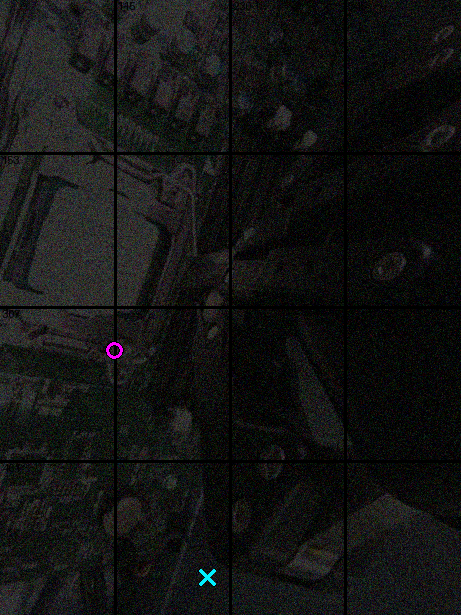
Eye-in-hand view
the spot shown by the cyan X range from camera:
0.179 m
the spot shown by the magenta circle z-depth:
0.161 m
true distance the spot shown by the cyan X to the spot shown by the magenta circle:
0.118 m
